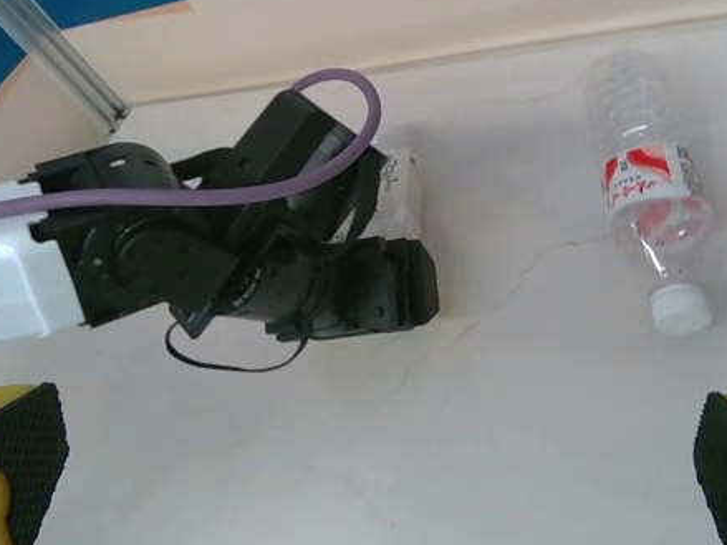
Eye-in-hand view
> which way does the white cap located at (681,310) move in the image to get to the bottle located at (659,211), up or down?
up
> Which side should the bottle located at (659,211) be moved toward, right or left in this photo, to come in line with the gripper?
left
> Is the hand placed to the right of the white cap located at (681,310)? True or false?
false
> Determine whether a 500 millimeters forward translation of the gripper leaves the fingertips short of the point level with the bottle located at (659,211). True or false?
false
